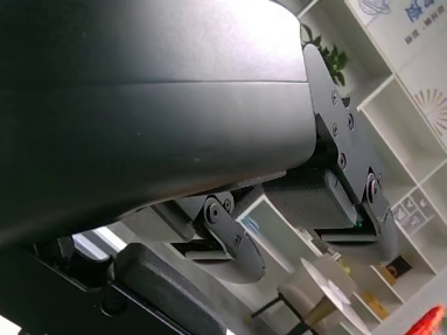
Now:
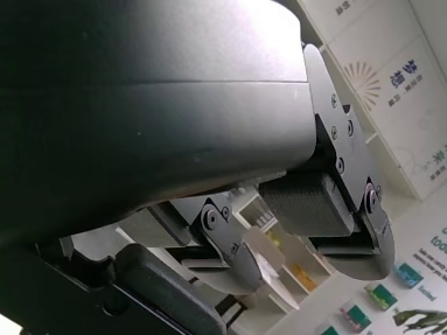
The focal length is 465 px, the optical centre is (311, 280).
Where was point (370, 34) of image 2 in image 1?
[440, 60]
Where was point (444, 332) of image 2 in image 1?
out of view
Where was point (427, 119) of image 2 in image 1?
out of view
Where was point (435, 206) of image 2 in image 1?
out of view
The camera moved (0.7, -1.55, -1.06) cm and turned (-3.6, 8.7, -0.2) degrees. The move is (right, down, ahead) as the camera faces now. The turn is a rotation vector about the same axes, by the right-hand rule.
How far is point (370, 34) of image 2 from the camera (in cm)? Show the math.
Match in image 1: (440, 60)
Lens distortion: small
With the camera's turn undone = (440, 60) rotated by (3.6, -8.7, 0.2) degrees = (370, 31)
Parallax in y = 31 - 34 = -3 px, too small to triangulate
Estimated depth ≈ 358.6 cm
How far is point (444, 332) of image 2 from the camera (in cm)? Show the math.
Match in image 1: out of view, so can't triangulate
Estimated depth ≈ 217.8 cm
